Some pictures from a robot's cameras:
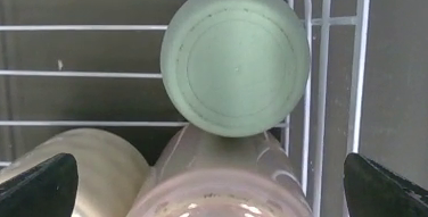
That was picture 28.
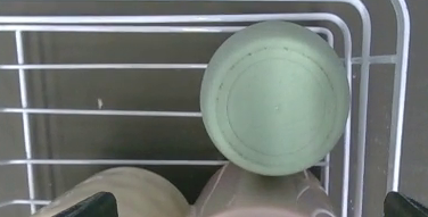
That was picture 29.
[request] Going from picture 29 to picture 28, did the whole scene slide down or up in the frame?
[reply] up
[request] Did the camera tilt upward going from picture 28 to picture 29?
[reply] yes
